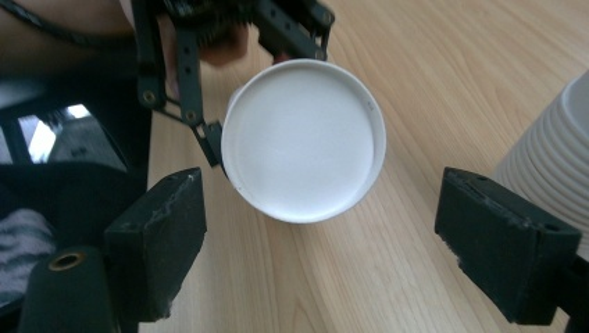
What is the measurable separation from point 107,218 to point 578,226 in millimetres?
337

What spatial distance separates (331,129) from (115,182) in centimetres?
26.7

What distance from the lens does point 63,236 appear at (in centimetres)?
26.1

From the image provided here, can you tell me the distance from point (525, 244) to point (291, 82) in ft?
0.308

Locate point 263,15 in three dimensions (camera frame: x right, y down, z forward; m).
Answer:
(-0.016, -0.081, 0.162)

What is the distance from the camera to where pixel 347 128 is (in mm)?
139

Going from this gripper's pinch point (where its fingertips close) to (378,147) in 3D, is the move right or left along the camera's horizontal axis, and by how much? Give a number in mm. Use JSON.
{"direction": "right", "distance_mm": 30}

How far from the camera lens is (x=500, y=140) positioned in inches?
10.00

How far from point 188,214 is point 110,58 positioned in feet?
1.275

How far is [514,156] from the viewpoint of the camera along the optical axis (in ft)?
0.580

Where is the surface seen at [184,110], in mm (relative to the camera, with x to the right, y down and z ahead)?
(-56, -29, 154)

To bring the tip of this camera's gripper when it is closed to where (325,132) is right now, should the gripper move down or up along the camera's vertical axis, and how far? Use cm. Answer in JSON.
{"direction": "up", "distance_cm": 2.2}

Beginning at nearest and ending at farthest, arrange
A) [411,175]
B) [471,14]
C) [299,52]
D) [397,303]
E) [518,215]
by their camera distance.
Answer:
[518,215] → [299,52] → [397,303] → [411,175] → [471,14]

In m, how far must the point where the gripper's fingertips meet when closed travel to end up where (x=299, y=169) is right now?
0.028

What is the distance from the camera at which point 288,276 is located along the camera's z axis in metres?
0.199

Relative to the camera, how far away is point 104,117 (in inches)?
16.42

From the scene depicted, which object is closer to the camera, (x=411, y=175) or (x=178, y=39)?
(x=178, y=39)

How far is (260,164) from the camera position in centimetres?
13.8

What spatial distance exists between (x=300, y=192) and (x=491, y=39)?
13.20 inches

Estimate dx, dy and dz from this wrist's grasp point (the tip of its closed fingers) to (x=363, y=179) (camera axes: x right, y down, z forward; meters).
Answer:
(0.023, 0.000, 0.028)

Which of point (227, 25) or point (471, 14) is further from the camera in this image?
point (471, 14)

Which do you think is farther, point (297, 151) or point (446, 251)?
point (446, 251)

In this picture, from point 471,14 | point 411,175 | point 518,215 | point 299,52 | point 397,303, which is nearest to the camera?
point 518,215

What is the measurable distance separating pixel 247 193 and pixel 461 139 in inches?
8.16

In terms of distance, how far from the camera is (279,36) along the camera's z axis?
16.5cm

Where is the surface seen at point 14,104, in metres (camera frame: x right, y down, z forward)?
(-0.352, -0.077, 0.378)

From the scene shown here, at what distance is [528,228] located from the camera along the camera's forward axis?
62 mm
